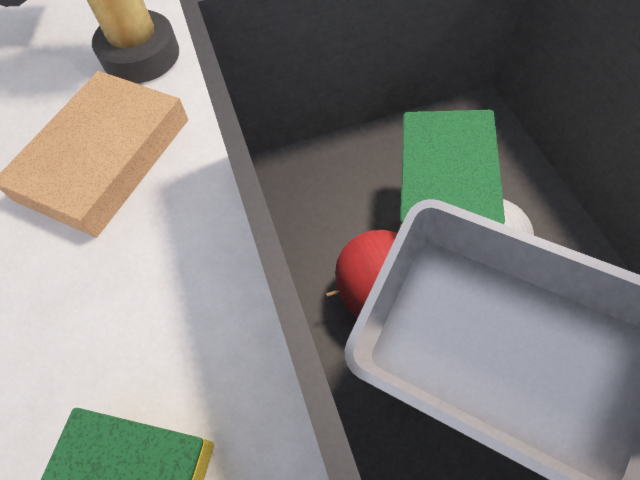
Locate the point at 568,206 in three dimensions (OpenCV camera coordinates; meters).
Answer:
(0.227, -0.031, 0.413)

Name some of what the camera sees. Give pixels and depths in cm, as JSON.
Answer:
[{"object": "sponge", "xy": [452, 162], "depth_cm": 33.2}]

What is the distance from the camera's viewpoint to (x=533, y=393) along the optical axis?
0.28 meters

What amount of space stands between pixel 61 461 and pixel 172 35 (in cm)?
42.9

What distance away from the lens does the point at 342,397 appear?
34.1cm

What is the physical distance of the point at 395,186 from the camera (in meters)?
0.43

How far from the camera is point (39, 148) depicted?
0.43 metres

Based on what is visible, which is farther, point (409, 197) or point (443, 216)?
point (409, 197)

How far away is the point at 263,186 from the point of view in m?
0.44

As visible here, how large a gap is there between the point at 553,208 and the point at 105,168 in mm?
411

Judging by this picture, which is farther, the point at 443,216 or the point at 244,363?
the point at 244,363

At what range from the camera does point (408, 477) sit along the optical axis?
31.5cm

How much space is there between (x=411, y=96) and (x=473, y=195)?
0.18 meters

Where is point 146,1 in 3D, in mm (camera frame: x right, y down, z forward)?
(-224, -308, 585)

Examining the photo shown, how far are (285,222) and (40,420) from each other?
0.25 meters

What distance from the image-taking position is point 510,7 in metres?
0.40

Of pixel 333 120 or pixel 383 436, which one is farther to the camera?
pixel 333 120

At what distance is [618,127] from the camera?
0.35 m
